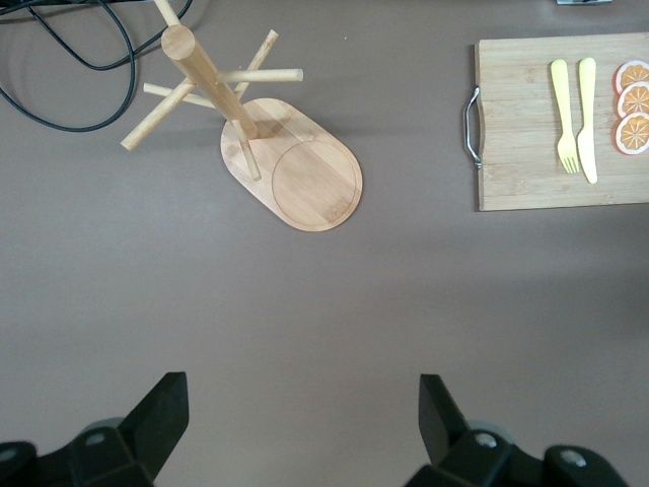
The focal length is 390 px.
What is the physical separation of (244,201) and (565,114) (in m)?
0.472

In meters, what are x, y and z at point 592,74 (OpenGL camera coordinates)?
(0.372, 0.244, -0.548)

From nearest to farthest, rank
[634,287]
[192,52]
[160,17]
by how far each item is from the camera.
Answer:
[192,52]
[160,17]
[634,287]

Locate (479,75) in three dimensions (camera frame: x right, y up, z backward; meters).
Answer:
(0.214, 0.243, -0.552)

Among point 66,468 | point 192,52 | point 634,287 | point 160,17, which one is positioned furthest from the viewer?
point 634,287

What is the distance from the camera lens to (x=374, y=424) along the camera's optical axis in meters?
0.598

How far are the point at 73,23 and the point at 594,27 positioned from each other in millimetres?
743

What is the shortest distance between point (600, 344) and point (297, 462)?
49.9 centimetres

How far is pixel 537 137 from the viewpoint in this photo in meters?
0.557

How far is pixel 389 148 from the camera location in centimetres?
57.0

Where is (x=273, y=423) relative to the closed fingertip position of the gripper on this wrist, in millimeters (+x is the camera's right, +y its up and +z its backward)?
(-72, -204, -430)

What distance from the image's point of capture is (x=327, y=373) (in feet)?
1.938

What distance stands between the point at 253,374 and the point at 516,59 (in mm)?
594

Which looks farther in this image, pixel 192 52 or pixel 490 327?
pixel 490 327

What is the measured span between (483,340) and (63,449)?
58.2cm

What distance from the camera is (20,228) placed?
56.5 centimetres

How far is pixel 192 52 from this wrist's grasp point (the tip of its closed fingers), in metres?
0.247

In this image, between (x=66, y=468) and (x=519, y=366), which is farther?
(x=519, y=366)

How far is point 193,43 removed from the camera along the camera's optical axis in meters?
0.276

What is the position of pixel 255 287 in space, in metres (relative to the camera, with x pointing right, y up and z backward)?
(-0.107, -0.058, -0.579)

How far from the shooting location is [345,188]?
562 millimetres

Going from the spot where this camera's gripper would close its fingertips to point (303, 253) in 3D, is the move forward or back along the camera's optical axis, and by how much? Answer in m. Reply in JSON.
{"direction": "forward", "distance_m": 0.413}

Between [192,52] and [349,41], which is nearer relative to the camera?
[192,52]

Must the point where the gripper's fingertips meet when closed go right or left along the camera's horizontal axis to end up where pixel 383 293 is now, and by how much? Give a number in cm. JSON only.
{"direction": "right", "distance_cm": 9.3}

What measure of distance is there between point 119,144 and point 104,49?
0.440 feet

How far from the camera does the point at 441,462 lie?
3.60 inches

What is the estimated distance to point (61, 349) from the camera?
22.78 inches
